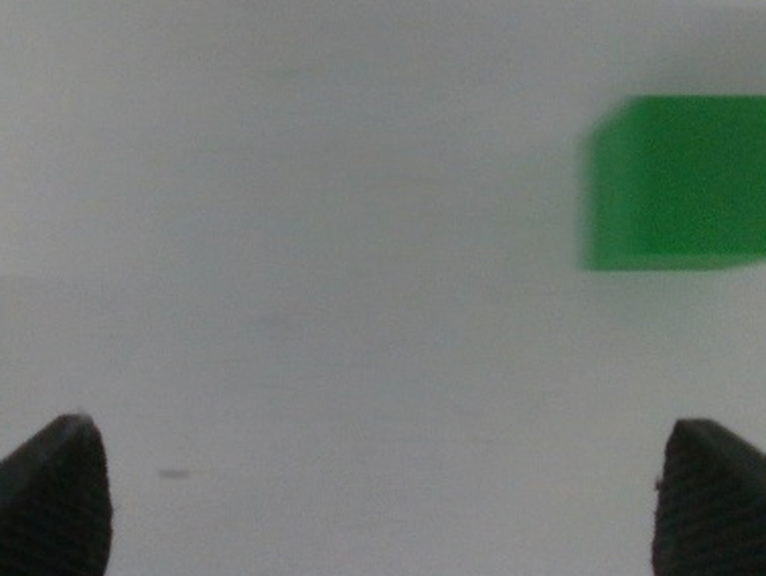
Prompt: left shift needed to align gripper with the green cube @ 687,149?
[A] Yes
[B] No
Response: B

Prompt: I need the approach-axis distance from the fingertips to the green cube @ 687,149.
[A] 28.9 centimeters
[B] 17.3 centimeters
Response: B

